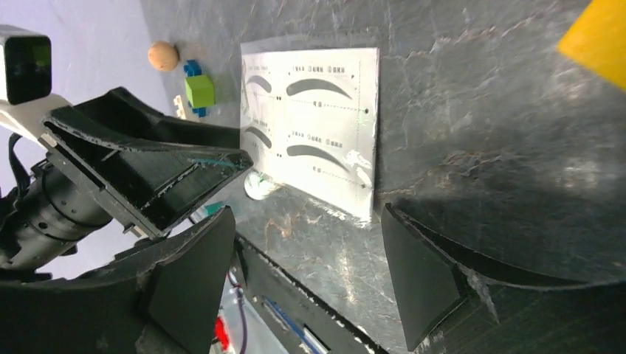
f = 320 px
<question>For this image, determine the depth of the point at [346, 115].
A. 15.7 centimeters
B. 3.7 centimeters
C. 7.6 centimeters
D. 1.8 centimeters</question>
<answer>A</answer>
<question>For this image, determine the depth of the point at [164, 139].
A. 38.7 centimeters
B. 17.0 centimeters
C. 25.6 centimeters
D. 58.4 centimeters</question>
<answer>C</answer>
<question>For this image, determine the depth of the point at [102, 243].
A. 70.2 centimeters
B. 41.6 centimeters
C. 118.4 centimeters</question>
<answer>A</answer>
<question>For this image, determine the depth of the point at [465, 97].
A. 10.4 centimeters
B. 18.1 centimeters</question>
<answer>A</answer>
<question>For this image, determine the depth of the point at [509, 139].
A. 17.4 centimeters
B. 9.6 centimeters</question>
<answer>B</answer>
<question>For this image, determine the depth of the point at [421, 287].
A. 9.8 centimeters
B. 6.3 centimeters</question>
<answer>A</answer>
